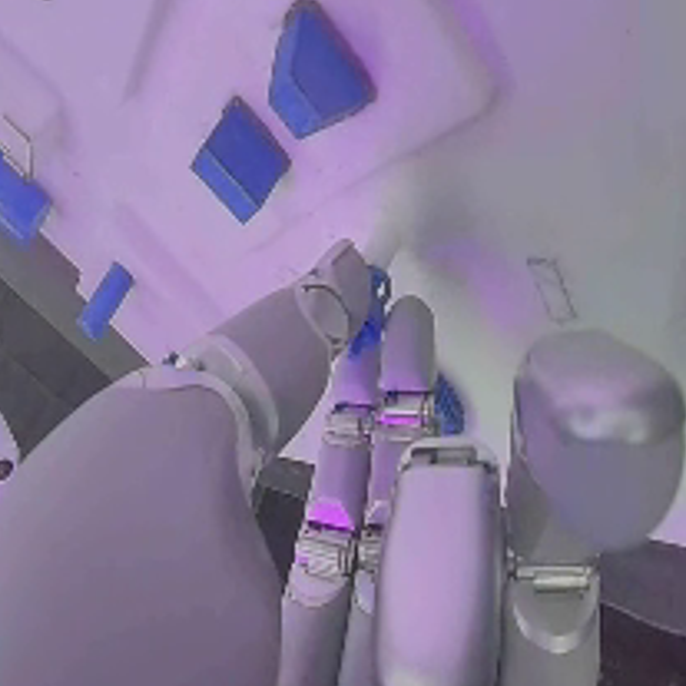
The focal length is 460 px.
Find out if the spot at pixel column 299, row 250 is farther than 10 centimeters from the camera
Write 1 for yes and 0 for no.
1
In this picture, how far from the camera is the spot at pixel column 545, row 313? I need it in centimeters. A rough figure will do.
It's 12 centimeters away.
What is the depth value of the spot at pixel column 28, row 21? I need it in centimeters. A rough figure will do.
The camera is 13 centimeters from the spot at pixel column 28, row 21.
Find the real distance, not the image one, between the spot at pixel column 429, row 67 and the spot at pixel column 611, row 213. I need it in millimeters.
They're about 45 millimeters apart.
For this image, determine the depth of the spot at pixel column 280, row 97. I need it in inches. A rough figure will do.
Around 4 inches.
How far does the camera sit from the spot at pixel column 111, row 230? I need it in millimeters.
230 millimeters or so.
